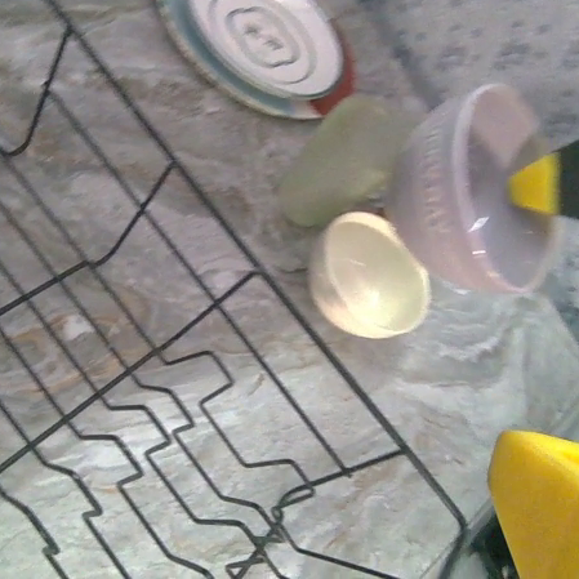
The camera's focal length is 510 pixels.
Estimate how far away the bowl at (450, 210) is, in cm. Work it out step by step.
Physical span: about 10.1 cm
Opposite edges: (453, 99), (484, 291)
Apparent span = sqrt((484 - 453)^2 + (291 - 99)^2) = 194 px
Distance from the camera = focal length * physical span / apparent span = 510 * 10.1 / 194 = 26.6 cm
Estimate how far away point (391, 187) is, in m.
0.286
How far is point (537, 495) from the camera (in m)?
0.080
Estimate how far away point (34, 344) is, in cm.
34.3
